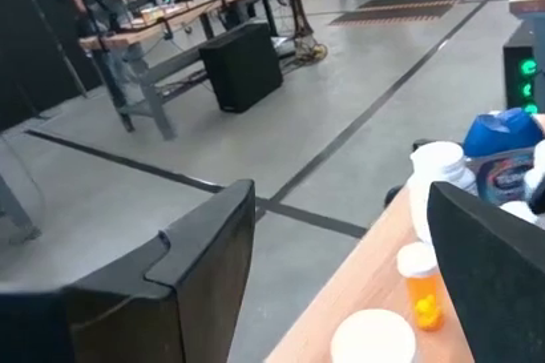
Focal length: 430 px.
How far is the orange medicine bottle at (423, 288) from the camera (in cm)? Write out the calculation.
True size ≈ 6.4 cm
Edge pixels: (411, 243), (435, 329)
Size in the image = √((435 − 411)² + (329 − 243)²) = 89 px
Distance from the camera = focal length × true size / size in the image = 430 × 6.4 / 89 = 30.9 cm
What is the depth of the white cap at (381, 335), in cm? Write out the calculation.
True size ≈ 4.4 cm
Edge pixels: (334, 335), (414, 335)
Size in the image = 414 − 334 = 80 px
Distance from the camera = focal length × true size / size in the image = 430 × 4.4 / 80 = 23.7 cm
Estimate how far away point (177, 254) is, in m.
0.067
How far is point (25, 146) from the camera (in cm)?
396.0
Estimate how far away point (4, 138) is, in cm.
427.0
